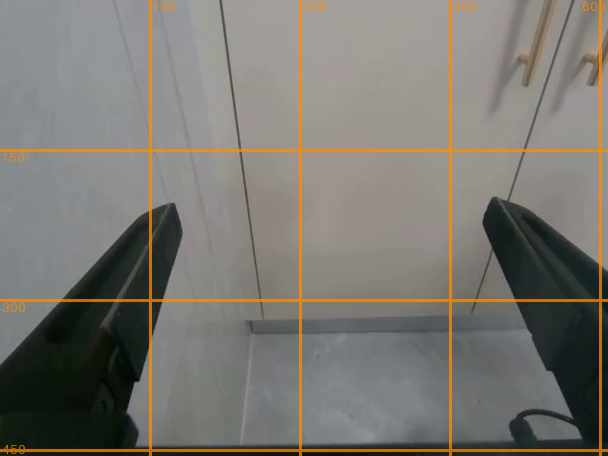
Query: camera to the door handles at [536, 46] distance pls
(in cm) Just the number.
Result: 48.2
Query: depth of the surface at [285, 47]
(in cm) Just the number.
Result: 48.4
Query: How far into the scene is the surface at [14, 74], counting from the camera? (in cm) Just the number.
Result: 17.4
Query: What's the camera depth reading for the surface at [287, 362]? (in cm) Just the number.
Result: 82.8
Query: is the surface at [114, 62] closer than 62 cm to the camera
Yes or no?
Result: yes
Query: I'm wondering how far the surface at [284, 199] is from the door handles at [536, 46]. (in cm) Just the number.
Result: 37.0
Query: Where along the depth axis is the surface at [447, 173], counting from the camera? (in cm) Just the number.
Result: 60.5
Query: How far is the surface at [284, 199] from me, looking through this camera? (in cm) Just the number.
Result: 61.8
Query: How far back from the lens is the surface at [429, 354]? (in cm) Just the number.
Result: 85.1
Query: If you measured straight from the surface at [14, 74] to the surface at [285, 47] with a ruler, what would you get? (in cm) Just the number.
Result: 35.6
